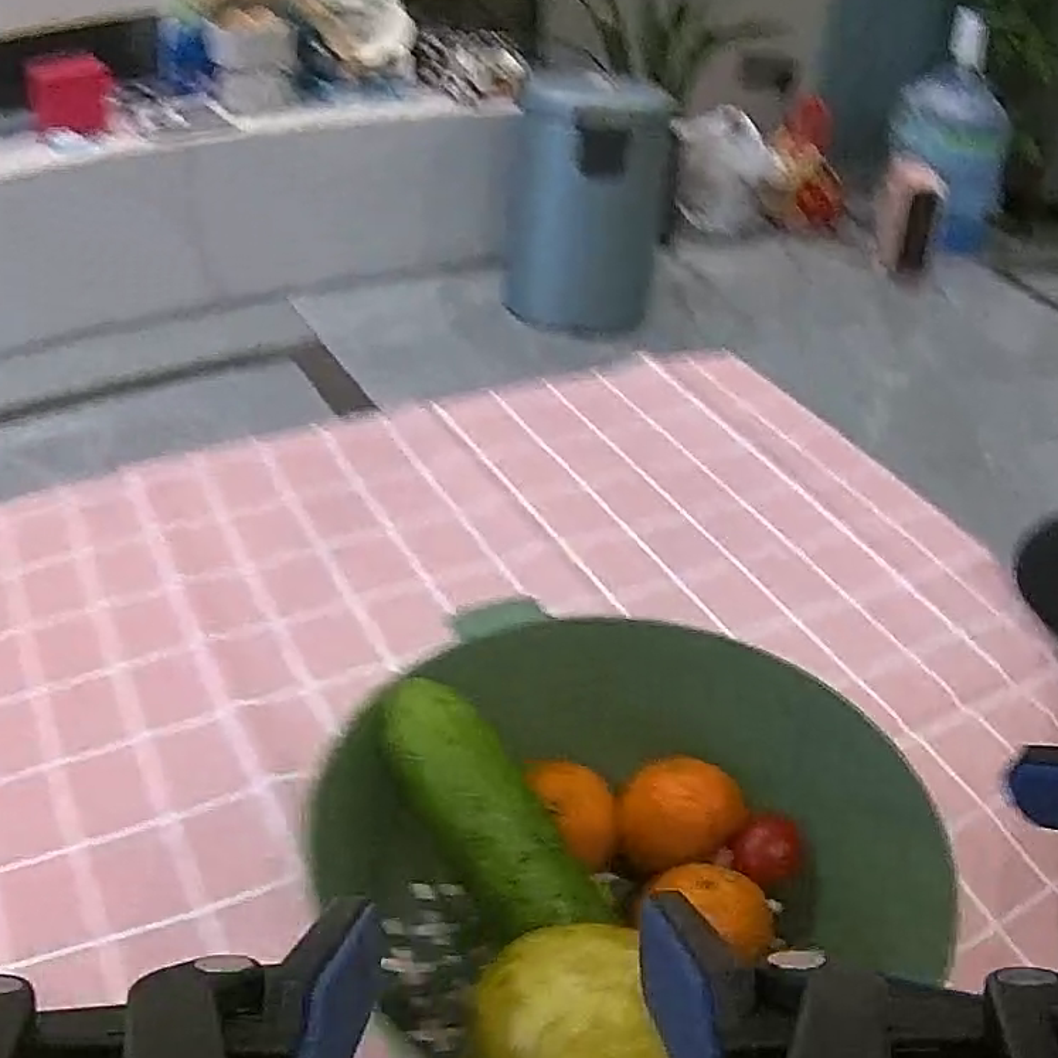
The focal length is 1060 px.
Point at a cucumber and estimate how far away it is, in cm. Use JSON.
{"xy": [489, 820], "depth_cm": 31.1}
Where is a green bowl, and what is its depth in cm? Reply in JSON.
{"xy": [871, 799], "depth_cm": 33.6}
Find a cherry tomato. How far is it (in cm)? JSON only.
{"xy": [768, 849], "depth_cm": 35.3}
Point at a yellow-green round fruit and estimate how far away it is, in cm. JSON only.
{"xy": [574, 1033], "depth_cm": 24.2}
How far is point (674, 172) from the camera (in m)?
1.983
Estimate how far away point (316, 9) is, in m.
1.546
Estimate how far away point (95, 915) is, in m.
0.356
